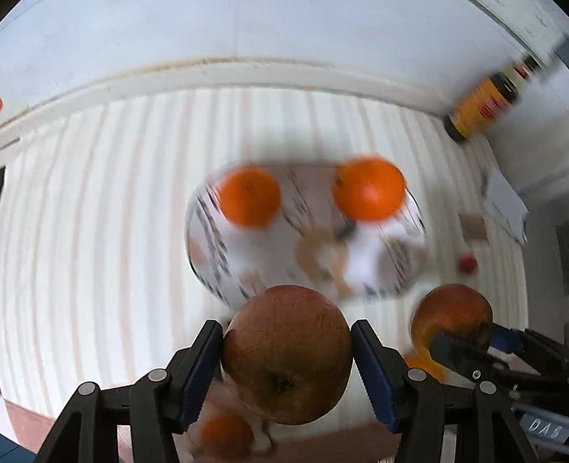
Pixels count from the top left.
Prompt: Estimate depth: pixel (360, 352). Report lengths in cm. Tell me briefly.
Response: Looking through the camera, pixel (360, 352) is about 9 cm away.

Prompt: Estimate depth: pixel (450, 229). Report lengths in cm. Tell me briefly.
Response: Looking through the camera, pixel (450, 229) is about 33 cm away.

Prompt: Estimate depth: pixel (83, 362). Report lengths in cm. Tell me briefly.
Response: Looking through the camera, pixel (83, 362) is about 21 cm away.

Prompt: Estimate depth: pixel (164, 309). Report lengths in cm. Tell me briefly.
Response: Looking through the camera, pixel (164, 309) is about 25 cm away.

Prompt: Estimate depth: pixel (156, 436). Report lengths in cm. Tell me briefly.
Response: Looking through the camera, pixel (156, 436) is about 4 cm away.

